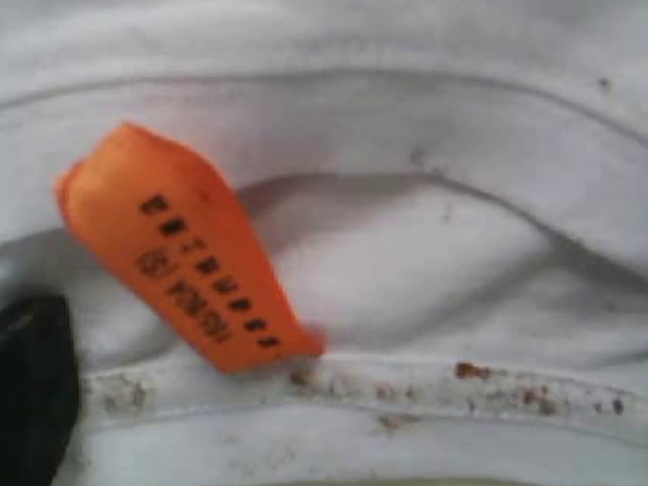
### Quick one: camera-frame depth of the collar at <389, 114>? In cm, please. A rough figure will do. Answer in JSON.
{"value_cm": 10}

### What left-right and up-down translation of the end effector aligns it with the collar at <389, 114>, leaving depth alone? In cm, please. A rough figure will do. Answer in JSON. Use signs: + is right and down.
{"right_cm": 0, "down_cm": -4}

